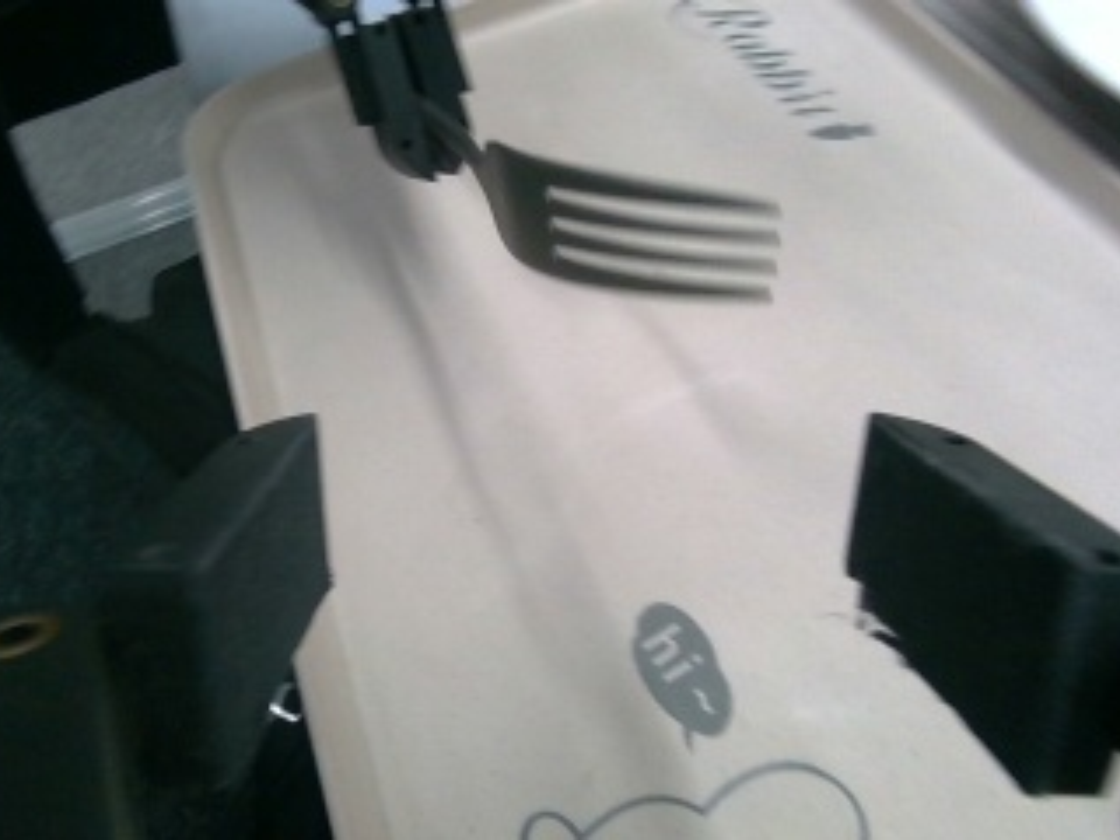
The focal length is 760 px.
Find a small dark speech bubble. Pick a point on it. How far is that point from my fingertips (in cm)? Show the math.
Where the fingertips would meet: pixel (580, 463), depth: about 11.2 cm
Small dark speech bubble: pixel (677, 670), depth: about 18.1 cm
Ahead = object depth - fingertip depth = 18.1 - 11.2 = 6.9 cm
Right of the fingertips: about 2.9 cm
Down from the fingertips: about 5.3 cm
Straight-line distance = sqrt(ahead^2 + right^2 + down^2) = sqrt(6.9^2 + 2.9^2 + 5.3^2) = 9.2 cm
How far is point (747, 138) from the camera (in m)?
0.266
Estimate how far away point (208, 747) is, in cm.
7.1
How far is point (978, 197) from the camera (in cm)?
24.1
